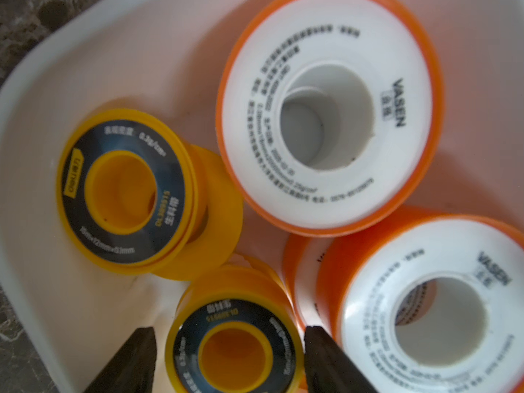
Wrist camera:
Is it false that the sealing tape spool at column 349, row 177 sits right of the photo's centre?
=> no
If a crop box centered on the sealing tape spool at column 349, row 177 were slid until it was centered on the yellow spool at column 234, row 354, would it slide right or left?
=> left
